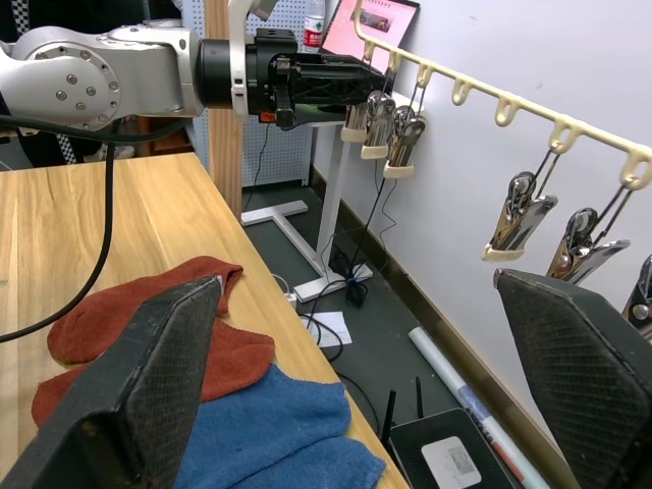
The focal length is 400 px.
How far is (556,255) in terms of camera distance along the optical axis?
0.19 meters

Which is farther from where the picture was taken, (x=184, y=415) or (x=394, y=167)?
(x=394, y=167)

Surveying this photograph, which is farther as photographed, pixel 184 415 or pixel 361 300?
pixel 361 300

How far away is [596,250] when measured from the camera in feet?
0.55

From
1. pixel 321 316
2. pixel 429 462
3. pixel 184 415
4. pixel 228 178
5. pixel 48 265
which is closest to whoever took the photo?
pixel 184 415

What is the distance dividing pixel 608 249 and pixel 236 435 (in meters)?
0.27

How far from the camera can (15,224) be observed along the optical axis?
1.472 ft

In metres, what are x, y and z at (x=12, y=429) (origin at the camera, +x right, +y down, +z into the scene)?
(-0.225, 0.135, 0.280)

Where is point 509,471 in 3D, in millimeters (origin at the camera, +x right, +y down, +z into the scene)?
(446, 552, 939)

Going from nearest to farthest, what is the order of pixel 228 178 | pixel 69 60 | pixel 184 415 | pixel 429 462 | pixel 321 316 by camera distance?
pixel 184 415
pixel 69 60
pixel 228 178
pixel 429 462
pixel 321 316

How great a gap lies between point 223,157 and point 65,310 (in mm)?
295

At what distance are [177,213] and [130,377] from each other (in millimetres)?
474

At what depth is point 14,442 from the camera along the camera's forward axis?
0.899 feet

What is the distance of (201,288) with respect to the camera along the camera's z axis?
9.3cm

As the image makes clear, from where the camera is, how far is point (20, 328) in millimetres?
345

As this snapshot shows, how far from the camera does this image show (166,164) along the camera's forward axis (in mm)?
593

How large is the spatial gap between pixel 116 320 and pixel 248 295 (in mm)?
123

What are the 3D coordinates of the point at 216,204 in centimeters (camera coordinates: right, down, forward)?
(-14.6, -5.1, 53.3)

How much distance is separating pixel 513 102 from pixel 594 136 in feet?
0.14

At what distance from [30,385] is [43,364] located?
2.0 cm

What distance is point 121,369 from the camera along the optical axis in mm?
63

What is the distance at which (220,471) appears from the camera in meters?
0.27

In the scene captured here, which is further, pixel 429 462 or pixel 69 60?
pixel 429 462
